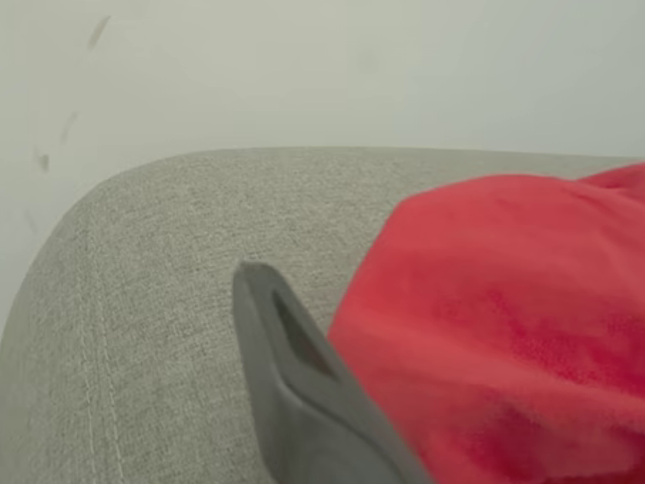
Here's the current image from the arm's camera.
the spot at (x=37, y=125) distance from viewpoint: 16.7 inches
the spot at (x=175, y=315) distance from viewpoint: 8.3 inches
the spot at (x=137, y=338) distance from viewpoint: 8.0 inches
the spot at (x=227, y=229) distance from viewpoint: 9.9 inches
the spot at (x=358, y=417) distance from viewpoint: 3.4 inches
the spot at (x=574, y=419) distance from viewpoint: 4.1 inches
